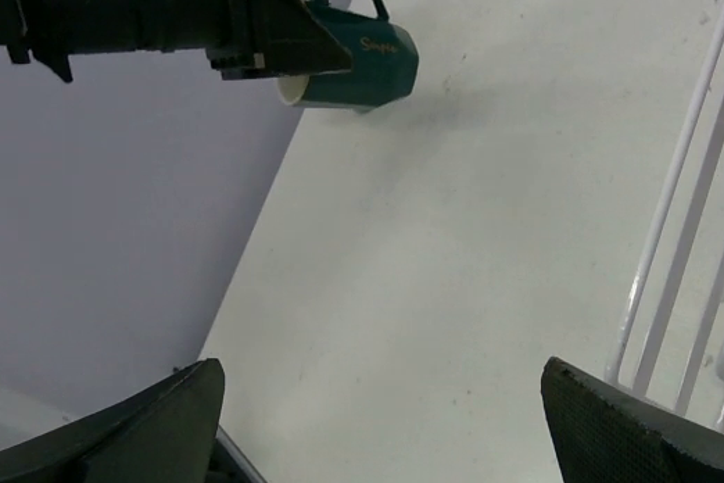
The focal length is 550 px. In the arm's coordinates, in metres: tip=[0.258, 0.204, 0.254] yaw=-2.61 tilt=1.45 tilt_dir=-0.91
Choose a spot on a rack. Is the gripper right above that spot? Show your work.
Rack: at (720, 314)
Spot straight below the gripper: (699, 477)
Gap right in the image ≈ 0.035 m
Gap up in the image ≈ 0.086 m
Image right, in the arm's axes = (cos(yaw), sin(yaw)) = (cos(-2.61), sin(-2.61)) = (-0.862, -0.507)
Image up, in the arm's axes = (-sin(yaw), cos(yaw)) = (0.507, -0.862)
Move = gap right · image right + gap up · image up = 0.035 · (-0.862, -0.507) + 0.086 · (0.507, -0.862) = (0.013, -0.092) m
Target = tip + move = (0.258, 0.204) + (0.013, -0.092) = (0.271, 0.112) m
Length of the move = √(0.013² + (-0.092)²) = 0.093 m
Lined up (within 0.02 m)? 0.093 ≥ 0.02, so no
